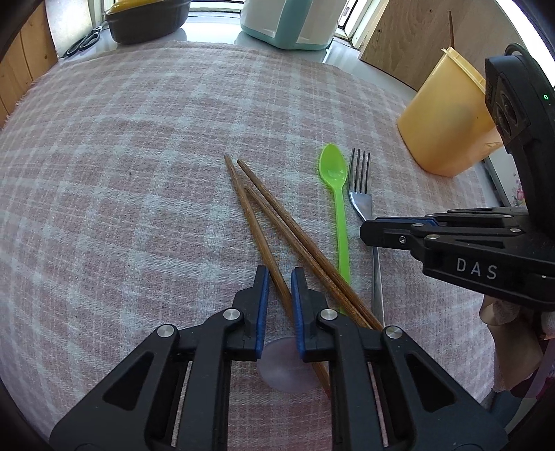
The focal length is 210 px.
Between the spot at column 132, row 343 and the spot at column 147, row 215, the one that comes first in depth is the spot at column 132, row 343.
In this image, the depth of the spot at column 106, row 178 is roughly 122 mm.
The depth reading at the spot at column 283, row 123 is 182 mm.
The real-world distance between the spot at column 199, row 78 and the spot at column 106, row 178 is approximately 144 mm.
